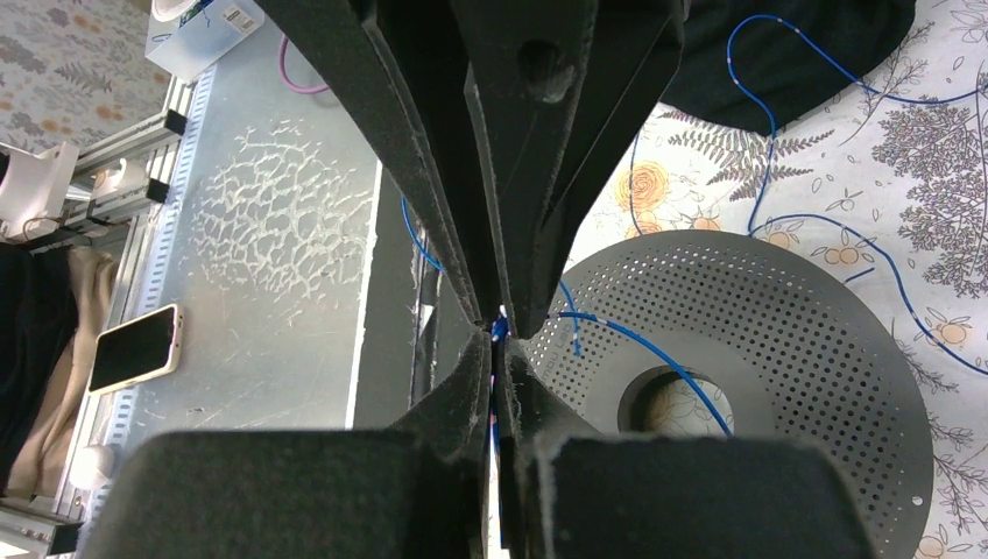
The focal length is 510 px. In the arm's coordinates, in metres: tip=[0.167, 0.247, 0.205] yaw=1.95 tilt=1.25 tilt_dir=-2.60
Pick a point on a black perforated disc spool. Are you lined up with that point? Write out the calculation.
Black perforated disc spool: at (760, 323)
Where the gripper would land if it went straight down: (620, 396)
Error right in the picture ≈ 0.071 m
Error up in the picture ≈ 0.031 m
Picture right, in the arm's axes = (cos(yaw), sin(yaw)) = (cos(1.95), sin(1.95)) = (-0.370, 0.929)
Picture up, in the arm's axes = (-sin(yaw), cos(yaw)) = (-0.929, -0.370)
Move = error right × picture right + error up × picture up = 0.071 × (-0.370, 0.929) + 0.031 × (-0.929, -0.370) = (-0.055, 0.054) m
Goal = tip + move = (0.167, 0.247) + (-0.055, 0.054) = (0.112, 0.301) m
Length of the move = √((-0.055)² + 0.054²) = 0.077 m
Lined up (within 0.02 m)? 0.077 ≥ 0.02, so no
